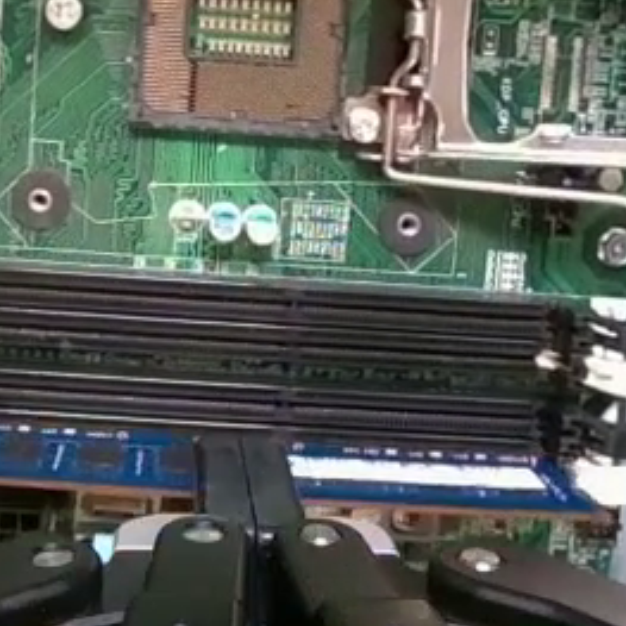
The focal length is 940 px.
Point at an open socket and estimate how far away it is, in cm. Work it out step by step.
Position in the image: (243, 22)
Endpoints: (143, 21), (345, 35)
Apparent span = √((345 - 143)² + (35 - 21)²) = 202 px
Physical span ≈ 4.0 cm
Depth = focal length · physical span / apparent span = 940 · 4.0 / 202 = 18.6 cm
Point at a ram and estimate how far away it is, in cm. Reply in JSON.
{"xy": [153, 458], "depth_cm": 17.8}
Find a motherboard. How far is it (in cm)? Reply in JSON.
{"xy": [8, 129], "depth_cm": 18.9}
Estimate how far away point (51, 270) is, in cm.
18.7
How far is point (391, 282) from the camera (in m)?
0.192
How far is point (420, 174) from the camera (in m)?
0.189
